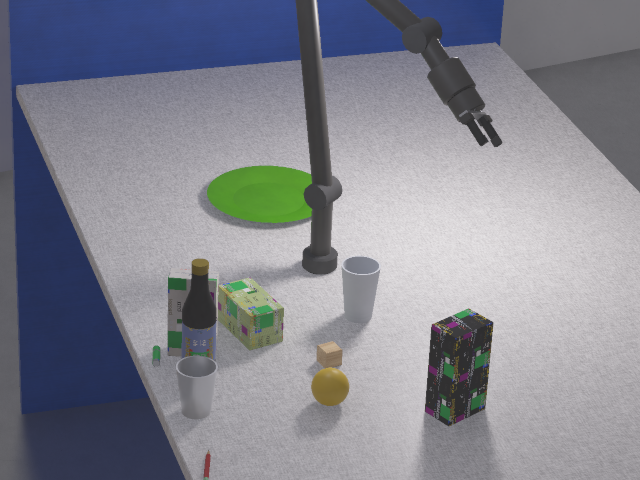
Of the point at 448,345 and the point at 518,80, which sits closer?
the point at 448,345

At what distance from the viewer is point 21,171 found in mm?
4867

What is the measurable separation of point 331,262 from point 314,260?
34 millimetres

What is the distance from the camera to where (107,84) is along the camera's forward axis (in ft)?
15.697

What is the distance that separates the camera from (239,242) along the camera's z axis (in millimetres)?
4150

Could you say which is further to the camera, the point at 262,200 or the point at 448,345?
the point at 262,200

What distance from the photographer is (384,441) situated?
355.4 cm

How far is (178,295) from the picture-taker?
12.151 feet

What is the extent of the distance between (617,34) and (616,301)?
11.281 feet

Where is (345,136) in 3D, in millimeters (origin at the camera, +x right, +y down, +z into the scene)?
(56, -228, 4596)

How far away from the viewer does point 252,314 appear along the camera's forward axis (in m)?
3.764

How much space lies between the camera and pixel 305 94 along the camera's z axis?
3.905m

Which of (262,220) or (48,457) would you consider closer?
(262,220)

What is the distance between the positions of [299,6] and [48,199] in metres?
1.291

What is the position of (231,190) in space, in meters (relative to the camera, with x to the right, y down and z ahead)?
(-0.184, -0.103, 4.331)

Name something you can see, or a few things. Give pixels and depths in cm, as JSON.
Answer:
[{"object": "ball", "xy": [330, 386], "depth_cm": 360.2}, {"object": "cup", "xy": [359, 287], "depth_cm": 384.8}]

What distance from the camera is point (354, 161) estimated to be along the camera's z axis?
176.76 inches

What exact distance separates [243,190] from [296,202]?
4.71 inches
